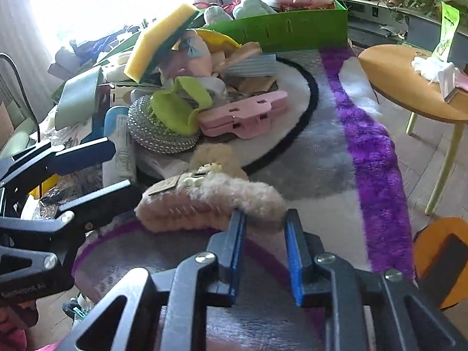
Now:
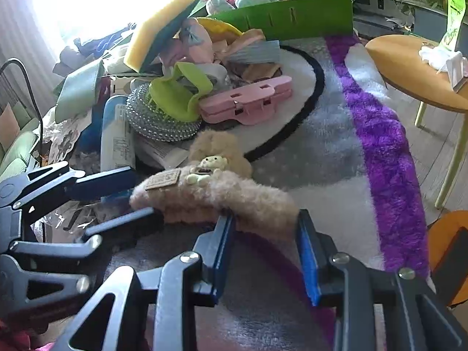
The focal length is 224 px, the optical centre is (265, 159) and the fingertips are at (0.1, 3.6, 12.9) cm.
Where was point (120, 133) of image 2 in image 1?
[121, 144]
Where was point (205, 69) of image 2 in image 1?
[204, 83]
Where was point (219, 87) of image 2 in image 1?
[218, 101]
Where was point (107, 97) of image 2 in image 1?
[107, 105]
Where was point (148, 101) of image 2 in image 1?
[150, 113]
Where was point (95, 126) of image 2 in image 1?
[96, 135]
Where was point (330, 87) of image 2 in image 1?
[324, 102]
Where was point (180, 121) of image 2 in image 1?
[180, 134]
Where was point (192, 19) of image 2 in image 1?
[191, 31]
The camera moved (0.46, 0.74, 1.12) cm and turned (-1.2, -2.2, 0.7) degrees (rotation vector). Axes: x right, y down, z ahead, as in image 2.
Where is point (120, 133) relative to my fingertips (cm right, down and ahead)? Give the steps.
In image 1: (121, 144)
Lens distortion: too large to triangulate
Depth by eye ≈ 17.5 cm
Right of the camera ≈ -13.5 cm
Down from the camera ≈ -2.4 cm
From the fingertips = (right, down, depth) - fingertips = (-13.5, -2.4, 17.5) - (0.1, 3.6, 12.9) = (-13.6, -6.0, 4.6) cm
Is that point where the fingertips would close? no
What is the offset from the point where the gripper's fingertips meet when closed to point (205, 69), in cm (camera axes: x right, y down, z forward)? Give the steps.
In image 1: (204, 83)
Lens distortion: too large to triangulate
Depth by eye ≈ 20.6 cm
Right of the camera ≈ -6.0 cm
Down from the camera ≈ -9.0 cm
From the fingertips = (right, down, depth) - fingertips = (-6.0, -9.0, 20.6) - (0.1, 3.6, 12.9) = (-6.1, -12.6, 7.7) cm
Is that point where the fingertips would close? no
